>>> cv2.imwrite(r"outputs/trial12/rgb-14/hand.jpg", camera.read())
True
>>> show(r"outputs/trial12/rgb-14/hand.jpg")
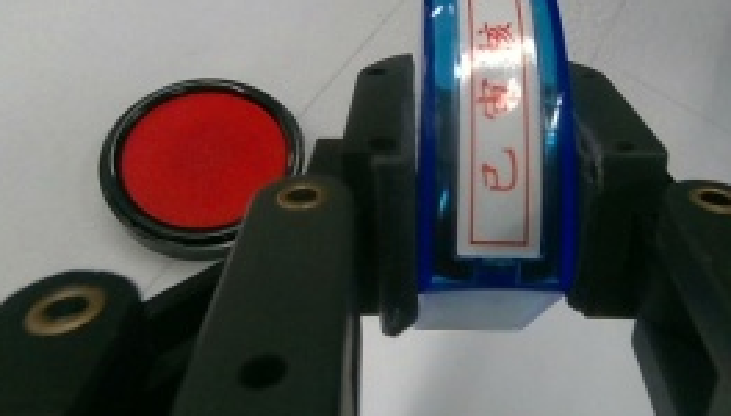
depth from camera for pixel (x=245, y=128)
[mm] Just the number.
224
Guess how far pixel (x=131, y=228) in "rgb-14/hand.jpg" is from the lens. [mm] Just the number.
204
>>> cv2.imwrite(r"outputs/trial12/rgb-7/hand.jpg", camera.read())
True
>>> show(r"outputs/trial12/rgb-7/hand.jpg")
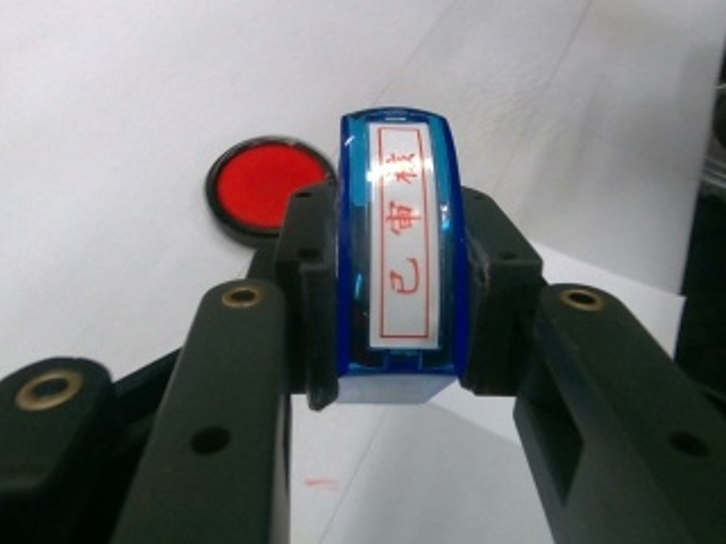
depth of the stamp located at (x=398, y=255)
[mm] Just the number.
95
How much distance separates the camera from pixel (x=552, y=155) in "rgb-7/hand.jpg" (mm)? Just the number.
304
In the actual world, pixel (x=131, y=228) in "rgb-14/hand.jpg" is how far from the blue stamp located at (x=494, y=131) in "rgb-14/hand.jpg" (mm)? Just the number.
150
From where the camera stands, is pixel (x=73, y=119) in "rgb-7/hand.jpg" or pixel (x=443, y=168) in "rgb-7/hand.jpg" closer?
pixel (x=443, y=168) in "rgb-7/hand.jpg"
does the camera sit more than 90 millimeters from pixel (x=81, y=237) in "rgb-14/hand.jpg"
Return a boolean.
True
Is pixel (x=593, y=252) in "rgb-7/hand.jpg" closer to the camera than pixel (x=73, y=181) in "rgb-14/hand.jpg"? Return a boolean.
False
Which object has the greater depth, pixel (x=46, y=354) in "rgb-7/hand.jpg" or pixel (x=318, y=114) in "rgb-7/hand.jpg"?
pixel (x=318, y=114) in "rgb-7/hand.jpg"
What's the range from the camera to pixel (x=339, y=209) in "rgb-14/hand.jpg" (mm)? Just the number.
76
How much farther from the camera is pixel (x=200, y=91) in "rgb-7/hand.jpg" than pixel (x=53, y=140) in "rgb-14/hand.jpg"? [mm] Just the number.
77
